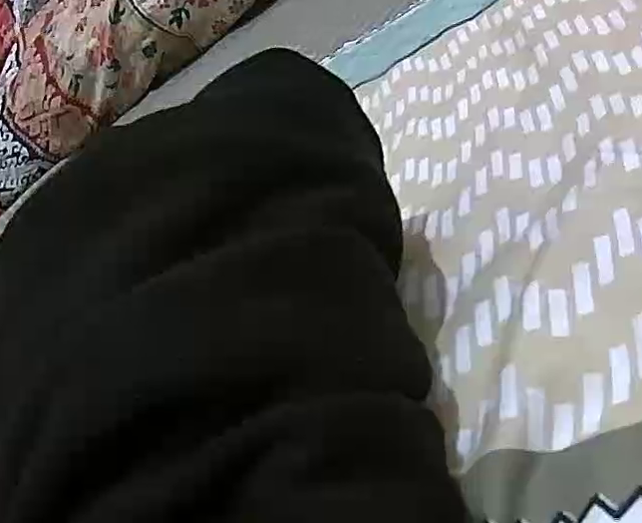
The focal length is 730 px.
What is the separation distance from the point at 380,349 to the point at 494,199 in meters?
0.111

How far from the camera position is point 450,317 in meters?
0.207

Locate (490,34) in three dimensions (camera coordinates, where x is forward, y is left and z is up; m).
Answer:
(0.330, -0.077, 0.108)

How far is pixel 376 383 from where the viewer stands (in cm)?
13.5

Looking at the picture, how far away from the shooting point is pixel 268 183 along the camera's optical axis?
0.162 metres

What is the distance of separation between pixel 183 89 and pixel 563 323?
0.523m

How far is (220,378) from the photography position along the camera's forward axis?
12.9cm

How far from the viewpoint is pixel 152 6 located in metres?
0.655

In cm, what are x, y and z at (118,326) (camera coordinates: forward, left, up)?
(13.7, 3.8, -1.2)

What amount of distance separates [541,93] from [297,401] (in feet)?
0.589

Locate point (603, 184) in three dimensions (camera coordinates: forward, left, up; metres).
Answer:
(0.194, -0.077, 0.023)

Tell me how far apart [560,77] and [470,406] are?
142 mm

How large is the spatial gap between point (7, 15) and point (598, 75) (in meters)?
0.932

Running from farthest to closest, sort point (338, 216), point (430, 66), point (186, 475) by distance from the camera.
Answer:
1. point (430, 66)
2. point (338, 216)
3. point (186, 475)

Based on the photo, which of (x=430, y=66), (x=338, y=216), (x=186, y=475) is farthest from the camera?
(x=430, y=66)

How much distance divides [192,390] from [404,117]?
0.749 ft

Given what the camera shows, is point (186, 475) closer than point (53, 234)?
Yes

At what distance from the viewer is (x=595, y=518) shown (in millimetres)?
132

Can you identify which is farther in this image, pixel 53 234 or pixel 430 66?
pixel 430 66

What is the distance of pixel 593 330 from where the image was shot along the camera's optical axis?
164 mm

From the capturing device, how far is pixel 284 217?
6.25 inches

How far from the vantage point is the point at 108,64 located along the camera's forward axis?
681 millimetres
